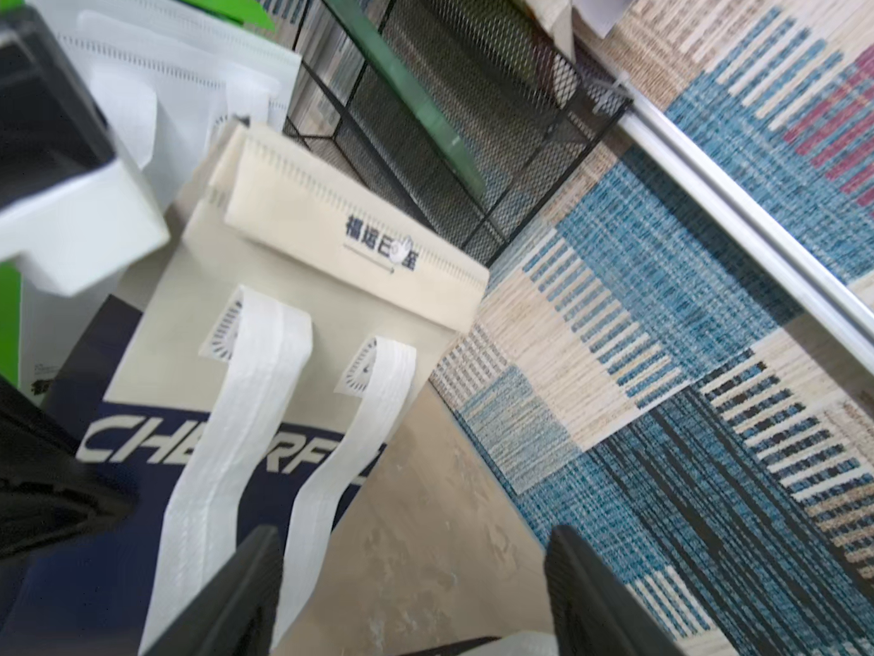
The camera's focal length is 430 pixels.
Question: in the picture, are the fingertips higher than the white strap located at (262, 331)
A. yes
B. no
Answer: B

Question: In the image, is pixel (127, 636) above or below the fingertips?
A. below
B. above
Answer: A

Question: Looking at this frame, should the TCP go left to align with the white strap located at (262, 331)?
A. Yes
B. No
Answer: A

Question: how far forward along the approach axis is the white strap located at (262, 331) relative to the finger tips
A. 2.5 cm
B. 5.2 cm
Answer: B

